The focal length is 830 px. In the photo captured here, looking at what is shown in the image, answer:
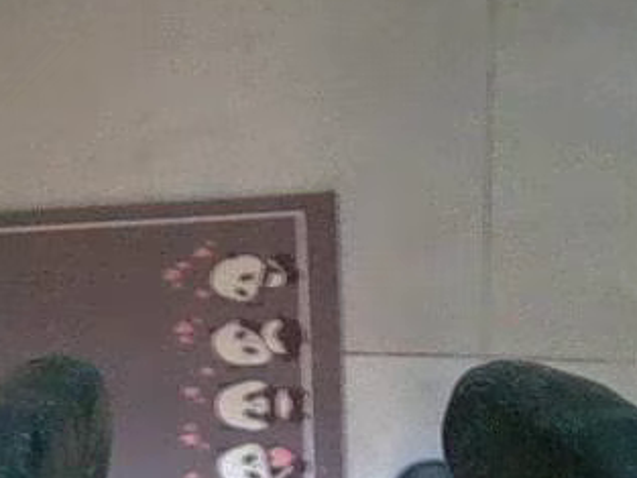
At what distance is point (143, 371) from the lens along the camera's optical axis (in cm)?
64.1

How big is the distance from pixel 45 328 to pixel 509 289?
36.6cm

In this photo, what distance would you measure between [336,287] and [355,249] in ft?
0.11

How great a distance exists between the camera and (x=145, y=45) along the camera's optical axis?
26.65 inches

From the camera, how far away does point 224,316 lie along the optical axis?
2.120 feet

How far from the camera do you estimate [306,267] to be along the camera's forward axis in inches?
25.67

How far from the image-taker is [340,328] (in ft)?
2.12

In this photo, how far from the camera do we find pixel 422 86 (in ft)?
2.21

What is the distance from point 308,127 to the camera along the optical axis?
2.189ft

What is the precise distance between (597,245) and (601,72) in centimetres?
13.3

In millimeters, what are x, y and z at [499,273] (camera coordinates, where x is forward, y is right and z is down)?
(654, 137, 28)

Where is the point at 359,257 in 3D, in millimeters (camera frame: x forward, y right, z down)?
(654, 30, 15)

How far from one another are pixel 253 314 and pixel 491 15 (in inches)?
11.66

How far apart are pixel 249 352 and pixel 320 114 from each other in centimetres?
19.5

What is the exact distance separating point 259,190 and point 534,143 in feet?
0.70

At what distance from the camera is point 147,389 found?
63.9 centimetres

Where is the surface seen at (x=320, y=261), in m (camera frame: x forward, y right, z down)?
(0.653, 0.000, 0.018)

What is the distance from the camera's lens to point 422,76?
67.3cm
